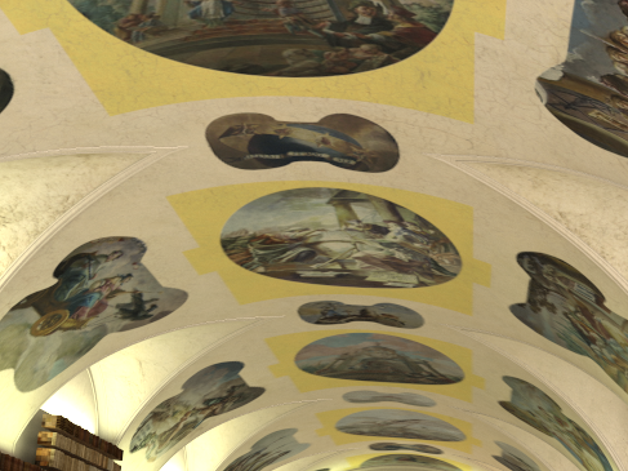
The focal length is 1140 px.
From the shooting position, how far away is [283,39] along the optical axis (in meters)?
12.1

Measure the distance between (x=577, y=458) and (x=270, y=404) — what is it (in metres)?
7.67

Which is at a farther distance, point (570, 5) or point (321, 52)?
point (321, 52)

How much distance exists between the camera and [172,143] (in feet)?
47.6

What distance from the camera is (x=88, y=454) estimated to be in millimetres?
21357

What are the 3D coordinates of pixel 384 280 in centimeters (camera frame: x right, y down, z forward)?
(122, 78, 1968)

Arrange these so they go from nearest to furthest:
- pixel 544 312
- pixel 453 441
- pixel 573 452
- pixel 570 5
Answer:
pixel 570 5
pixel 544 312
pixel 573 452
pixel 453 441

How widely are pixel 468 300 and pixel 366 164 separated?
5.27 m

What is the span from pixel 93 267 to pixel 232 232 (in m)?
2.17

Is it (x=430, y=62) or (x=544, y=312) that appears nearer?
(x=430, y=62)

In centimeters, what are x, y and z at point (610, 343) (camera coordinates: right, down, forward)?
(444, 162, 1708)

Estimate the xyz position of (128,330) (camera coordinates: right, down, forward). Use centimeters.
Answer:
(-328, 168, 2009)

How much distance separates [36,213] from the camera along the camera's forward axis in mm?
15581

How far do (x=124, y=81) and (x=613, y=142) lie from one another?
17.5 ft

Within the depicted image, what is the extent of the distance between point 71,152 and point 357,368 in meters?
13.4

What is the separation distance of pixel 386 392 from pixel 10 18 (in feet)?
62.1

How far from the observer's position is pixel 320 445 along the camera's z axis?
35.0 m

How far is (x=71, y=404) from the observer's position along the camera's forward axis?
22254 mm

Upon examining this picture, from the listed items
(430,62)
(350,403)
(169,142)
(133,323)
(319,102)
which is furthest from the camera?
(350,403)

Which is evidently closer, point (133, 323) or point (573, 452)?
point (133, 323)

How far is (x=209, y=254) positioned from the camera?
18.3m

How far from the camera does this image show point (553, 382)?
72.0 feet

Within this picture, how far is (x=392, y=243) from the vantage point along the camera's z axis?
17.7 m
